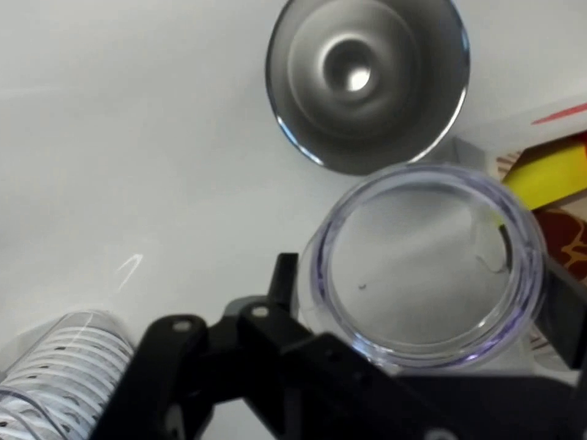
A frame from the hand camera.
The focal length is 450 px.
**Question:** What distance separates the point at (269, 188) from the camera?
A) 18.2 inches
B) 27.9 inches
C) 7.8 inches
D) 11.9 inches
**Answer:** D

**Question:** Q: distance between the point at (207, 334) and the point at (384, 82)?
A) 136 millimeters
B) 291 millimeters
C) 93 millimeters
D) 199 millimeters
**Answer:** D

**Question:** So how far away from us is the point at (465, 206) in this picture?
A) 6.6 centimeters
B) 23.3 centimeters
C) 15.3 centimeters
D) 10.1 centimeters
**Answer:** C

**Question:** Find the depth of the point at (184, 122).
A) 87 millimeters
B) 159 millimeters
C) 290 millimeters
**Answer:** C

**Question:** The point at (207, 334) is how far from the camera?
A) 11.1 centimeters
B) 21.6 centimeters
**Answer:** A

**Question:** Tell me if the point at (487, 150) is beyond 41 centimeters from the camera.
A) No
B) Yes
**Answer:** A

